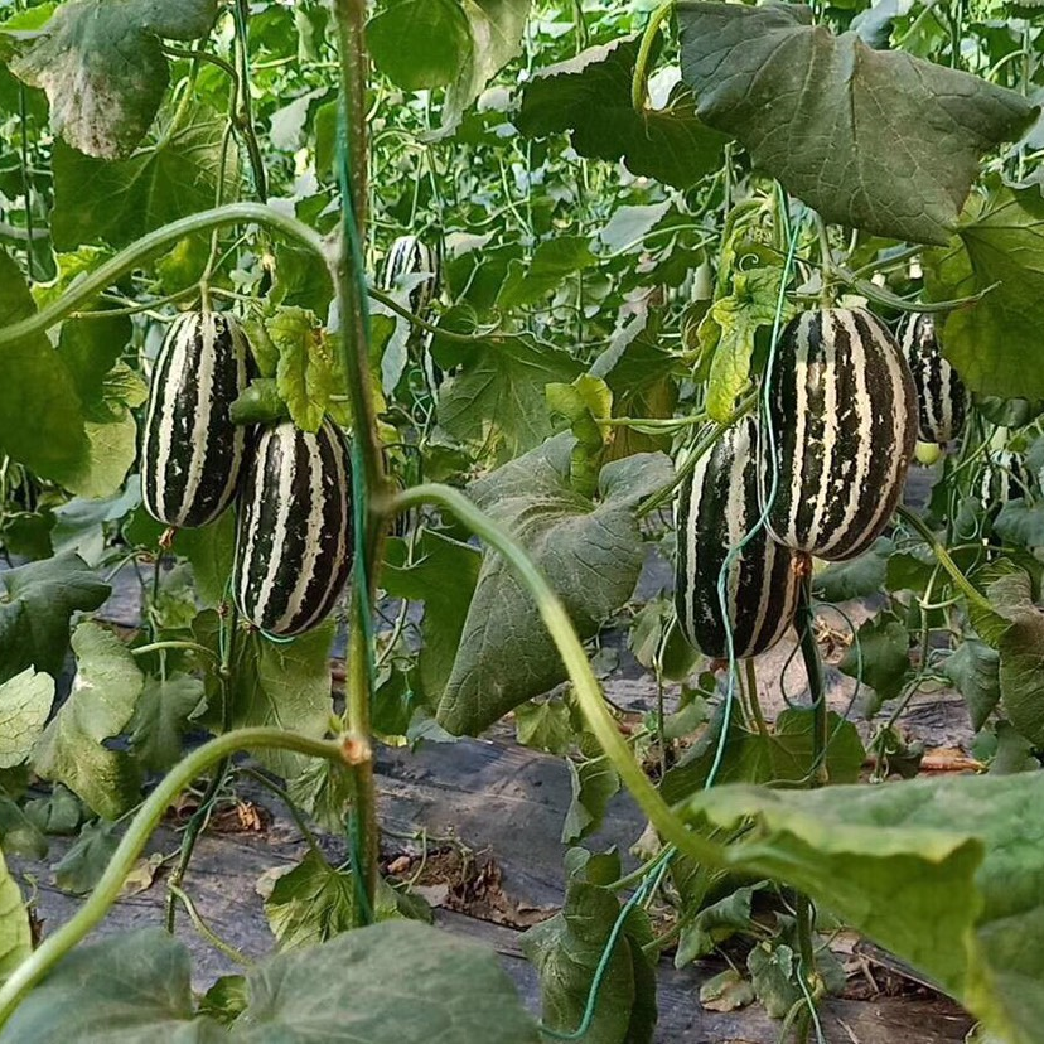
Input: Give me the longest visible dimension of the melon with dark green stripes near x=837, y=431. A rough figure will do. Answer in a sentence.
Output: The estimated length of the melon with dark green stripes near x=837, y=431 is 15 centimetres.
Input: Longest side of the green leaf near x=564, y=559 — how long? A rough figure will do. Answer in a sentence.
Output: The longest measurement of the green leaf near x=564, y=559 is around 18 centimetres.
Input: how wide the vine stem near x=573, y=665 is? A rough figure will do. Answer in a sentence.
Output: To grasp the vine stem near x=573, y=665, the gripper must open about 1 centimetre.
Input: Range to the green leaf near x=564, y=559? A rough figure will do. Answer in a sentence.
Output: Relative to the camera, the green leaf near x=564, y=559 sits at a depth of 107 centimetres.
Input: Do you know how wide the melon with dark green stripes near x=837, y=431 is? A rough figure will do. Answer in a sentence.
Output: From the image, the width of the melon with dark green stripes near x=837, y=431 is estimated at 9 centimetres.
